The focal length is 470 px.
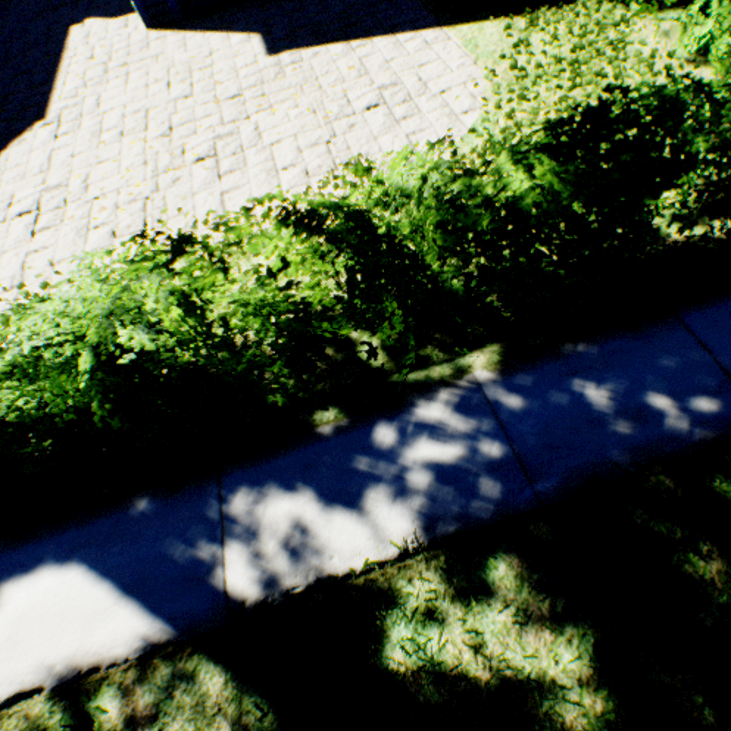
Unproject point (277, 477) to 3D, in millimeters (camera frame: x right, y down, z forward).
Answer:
(-669, 867, 3750)

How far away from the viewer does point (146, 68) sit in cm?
881

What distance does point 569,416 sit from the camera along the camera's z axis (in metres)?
3.51

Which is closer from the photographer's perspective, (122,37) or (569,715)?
(569,715)

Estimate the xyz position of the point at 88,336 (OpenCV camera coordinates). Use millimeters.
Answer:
(-1829, -199, 3289)

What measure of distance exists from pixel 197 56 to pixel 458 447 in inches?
352

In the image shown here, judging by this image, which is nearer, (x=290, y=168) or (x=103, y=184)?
(x=290, y=168)

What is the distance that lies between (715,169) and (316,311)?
4.16m

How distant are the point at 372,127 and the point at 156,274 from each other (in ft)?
14.2

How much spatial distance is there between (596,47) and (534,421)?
238 inches

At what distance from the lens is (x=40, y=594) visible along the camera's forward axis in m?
3.64

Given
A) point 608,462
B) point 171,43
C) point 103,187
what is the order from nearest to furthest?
point 608,462 < point 103,187 < point 171,43

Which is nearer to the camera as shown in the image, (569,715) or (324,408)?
(569,715)

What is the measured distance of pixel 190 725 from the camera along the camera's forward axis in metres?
2.98

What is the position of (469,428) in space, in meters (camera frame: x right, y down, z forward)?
(0.83, 0.49, 3.63)

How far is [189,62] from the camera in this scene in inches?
340

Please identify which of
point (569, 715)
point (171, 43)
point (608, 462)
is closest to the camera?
point (569, 715)

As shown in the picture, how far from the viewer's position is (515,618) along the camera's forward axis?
9.49ft

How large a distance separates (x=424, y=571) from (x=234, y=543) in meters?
1.39

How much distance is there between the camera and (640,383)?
3.53 m

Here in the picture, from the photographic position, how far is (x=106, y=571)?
363 centimetres

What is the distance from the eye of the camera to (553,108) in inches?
231

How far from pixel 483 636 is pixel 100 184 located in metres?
7.25
